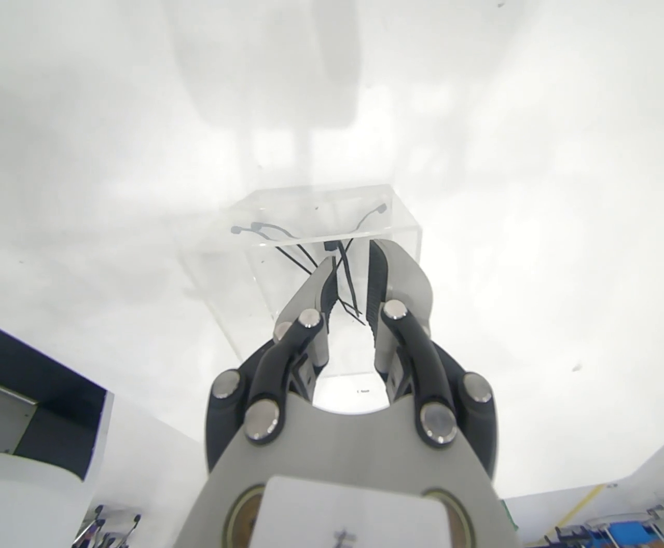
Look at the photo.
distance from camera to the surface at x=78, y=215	11.9 cm
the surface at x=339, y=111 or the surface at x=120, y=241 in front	The surface at x=339, y=111
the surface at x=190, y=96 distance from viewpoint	9.6 cm
